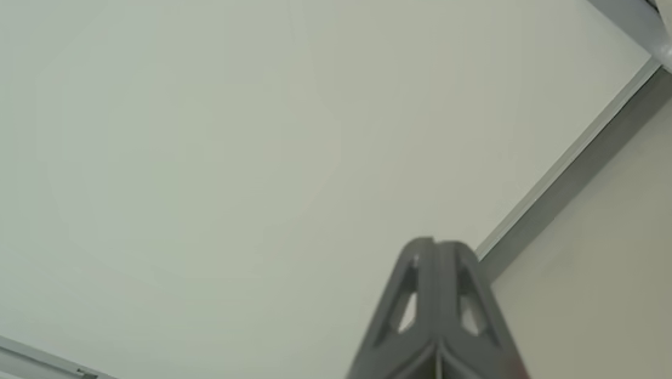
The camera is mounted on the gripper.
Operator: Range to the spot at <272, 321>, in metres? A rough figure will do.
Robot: Approx. 1.00 m.
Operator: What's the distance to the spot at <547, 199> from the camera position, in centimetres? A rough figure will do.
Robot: Approx. 93 cm.
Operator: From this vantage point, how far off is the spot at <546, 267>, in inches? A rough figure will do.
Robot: Approx. 34 in.
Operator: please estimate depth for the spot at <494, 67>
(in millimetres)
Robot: Approx. 769 mm.
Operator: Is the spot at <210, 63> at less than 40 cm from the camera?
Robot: No.
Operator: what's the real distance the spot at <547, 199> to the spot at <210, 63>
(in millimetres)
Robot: Approx. 547 mm.
